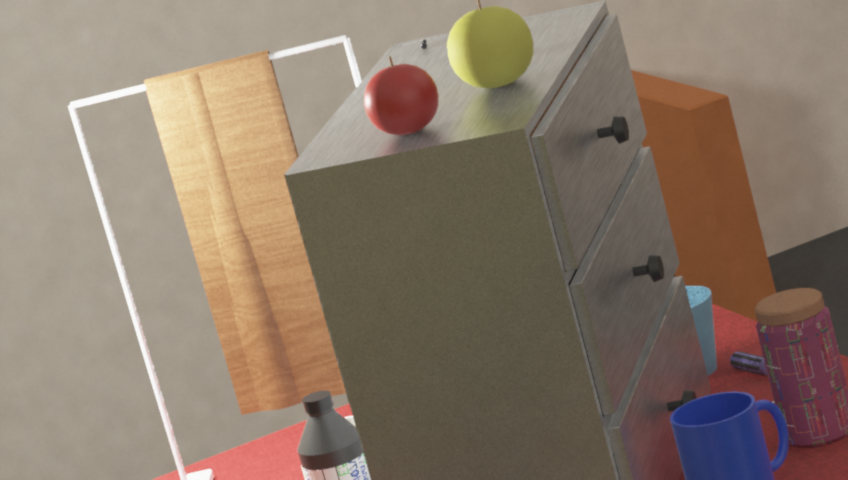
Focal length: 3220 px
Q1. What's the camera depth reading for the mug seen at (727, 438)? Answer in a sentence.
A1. Along the camera's viewing axis, the mug seen at (727, 438) is 3.1 m out.

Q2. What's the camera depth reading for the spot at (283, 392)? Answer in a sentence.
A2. Along the camera's viewing axis, the spot at (283, 392) is 3.5 m out.

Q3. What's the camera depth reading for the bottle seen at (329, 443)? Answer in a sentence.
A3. Along the camera's viewing axis, the bottle seen at (329, 443) is 3.3 m out.

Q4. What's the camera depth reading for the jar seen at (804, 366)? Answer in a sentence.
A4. Along the camera's viewing axis, the jar seen at (804, 366) is 3.2 m out.

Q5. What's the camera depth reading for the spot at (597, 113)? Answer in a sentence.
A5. Along the camera's viewing axis, the spot at (597, 113) is 3.2 m out.

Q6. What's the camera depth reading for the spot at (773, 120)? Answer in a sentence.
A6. Along the camera's viewing axis, the spot at (773, 120) is 6.7 m out.

